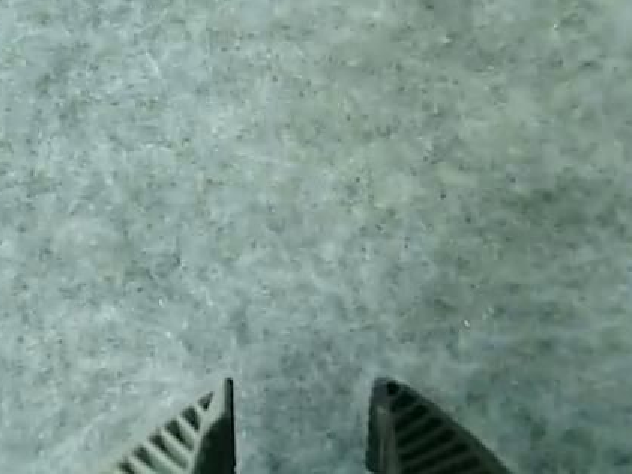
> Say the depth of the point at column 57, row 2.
19.3 cm
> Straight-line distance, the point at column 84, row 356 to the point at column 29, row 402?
1.6 cm
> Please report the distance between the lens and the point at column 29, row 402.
15.6 cm
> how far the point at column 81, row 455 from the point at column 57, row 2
12.3 cm
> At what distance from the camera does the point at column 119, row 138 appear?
17.7 cm
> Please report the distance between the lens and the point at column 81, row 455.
15.0 cm
